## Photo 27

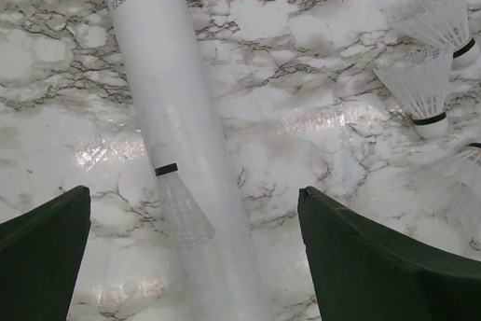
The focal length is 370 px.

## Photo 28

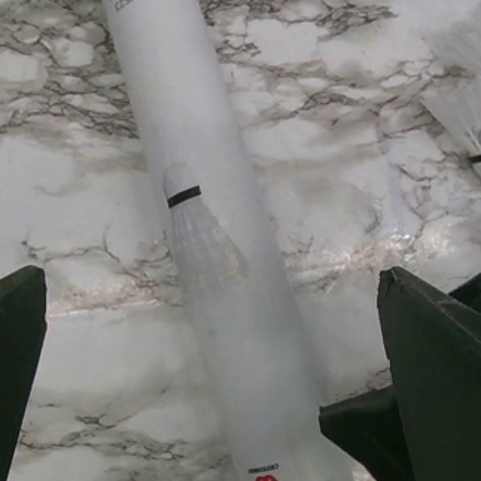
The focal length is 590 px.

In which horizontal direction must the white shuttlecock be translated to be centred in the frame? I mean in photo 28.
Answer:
left
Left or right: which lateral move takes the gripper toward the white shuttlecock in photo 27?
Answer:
right
